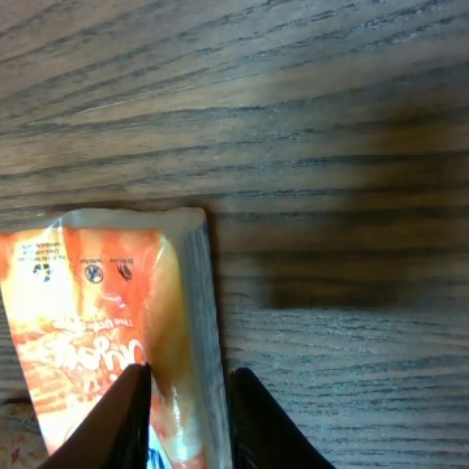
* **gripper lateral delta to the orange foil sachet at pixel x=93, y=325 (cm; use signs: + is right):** -2.5
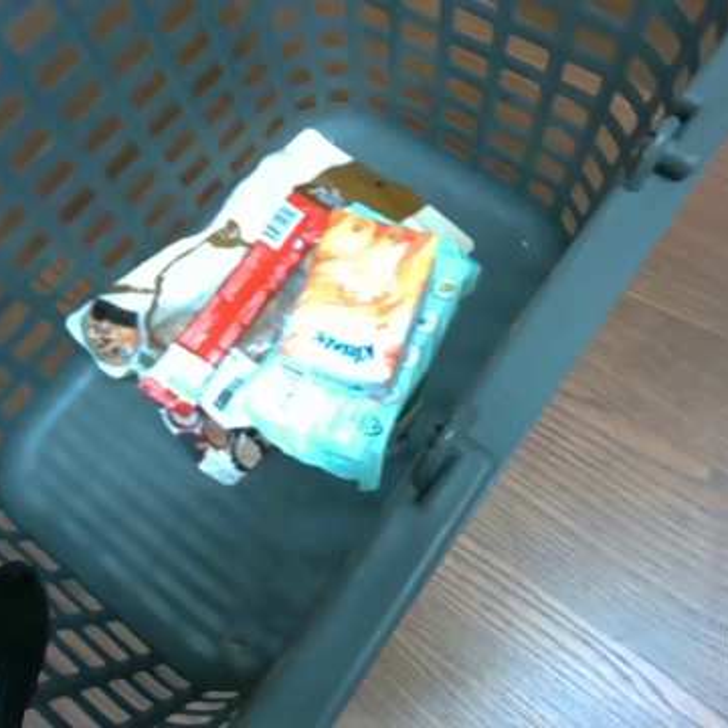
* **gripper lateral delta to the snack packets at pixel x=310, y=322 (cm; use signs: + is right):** -3.0
